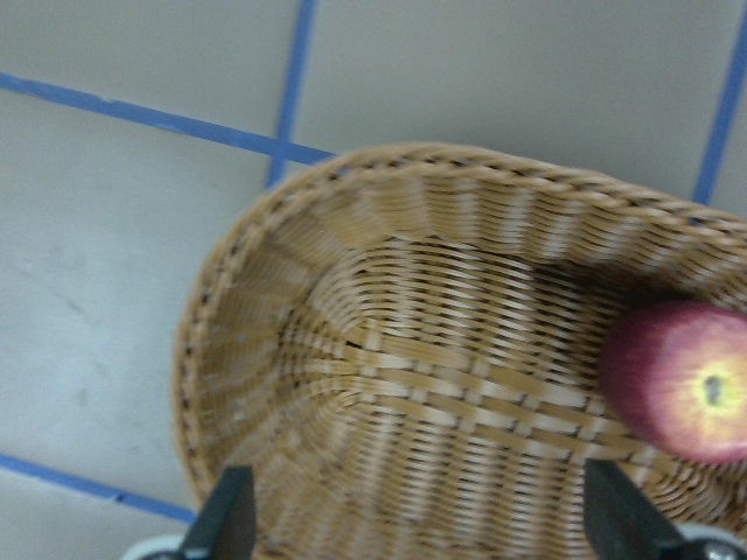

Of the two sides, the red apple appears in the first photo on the right.
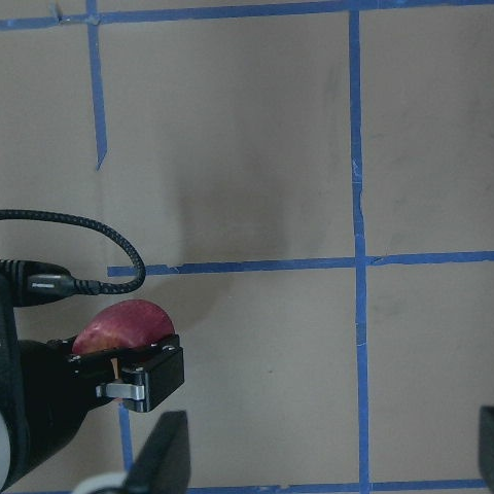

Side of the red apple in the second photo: left.
